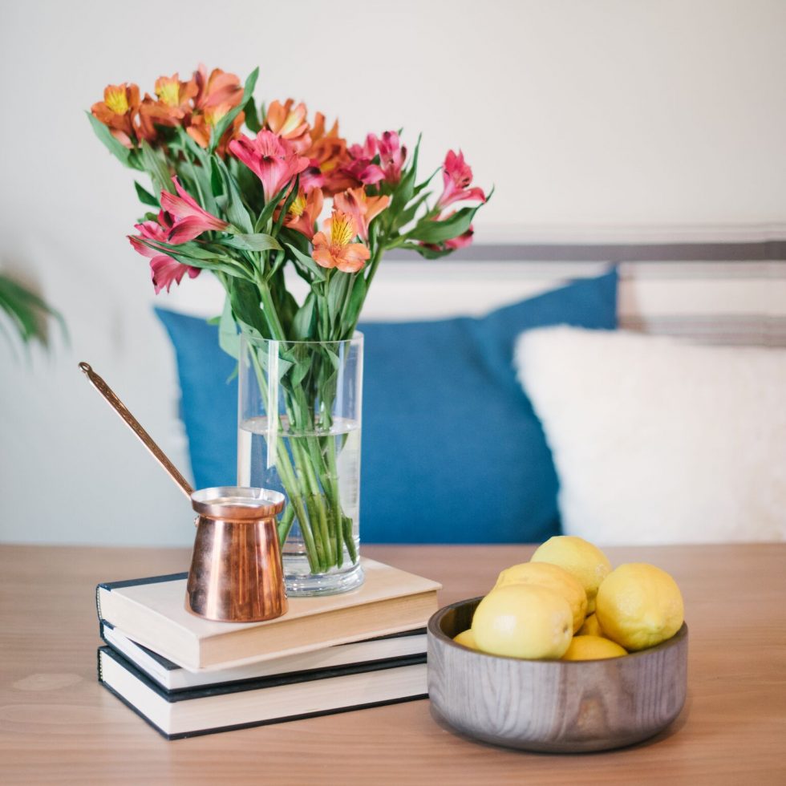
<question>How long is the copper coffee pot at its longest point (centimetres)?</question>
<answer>22.2 cm</answer>
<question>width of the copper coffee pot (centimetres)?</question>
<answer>8.0 cm</answer>
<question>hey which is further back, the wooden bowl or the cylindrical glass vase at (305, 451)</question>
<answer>the cylindrical glass vase</answer>
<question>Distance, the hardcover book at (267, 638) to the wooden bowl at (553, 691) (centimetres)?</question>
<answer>21.1 cm</answer>
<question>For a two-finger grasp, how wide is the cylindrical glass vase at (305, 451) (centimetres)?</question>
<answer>9.1 cm</answer>
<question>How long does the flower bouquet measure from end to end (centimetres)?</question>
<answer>39.7 cm</answer>
